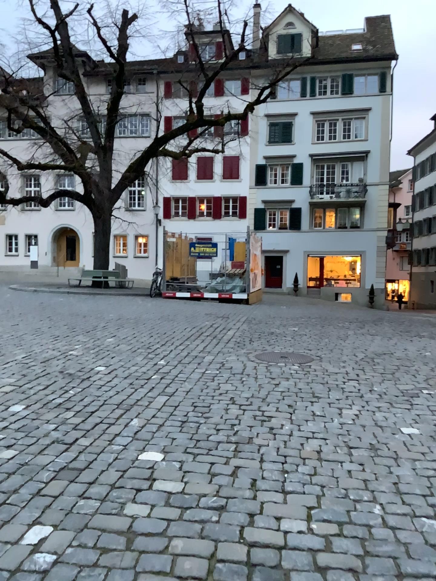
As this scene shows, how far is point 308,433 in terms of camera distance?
147 inches

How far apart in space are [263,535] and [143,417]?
1838mm

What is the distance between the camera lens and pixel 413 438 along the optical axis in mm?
3688

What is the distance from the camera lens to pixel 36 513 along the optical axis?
2.51 m

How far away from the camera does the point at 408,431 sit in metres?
3.81

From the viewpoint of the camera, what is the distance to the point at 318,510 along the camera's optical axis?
2.60 m

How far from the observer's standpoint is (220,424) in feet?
12.7

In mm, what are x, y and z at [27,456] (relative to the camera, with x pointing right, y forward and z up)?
(-1249, 3180, -1132)

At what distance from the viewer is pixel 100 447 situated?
11.0ft

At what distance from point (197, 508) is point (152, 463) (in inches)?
25.0

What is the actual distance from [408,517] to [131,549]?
145cm

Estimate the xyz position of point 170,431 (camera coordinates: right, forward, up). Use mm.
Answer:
(-358, 3703, -1127)

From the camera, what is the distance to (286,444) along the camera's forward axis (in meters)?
3.49

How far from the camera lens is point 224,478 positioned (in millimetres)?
2918

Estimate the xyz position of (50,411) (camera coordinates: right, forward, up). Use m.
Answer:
(-1.40, 4.05, -1.06)
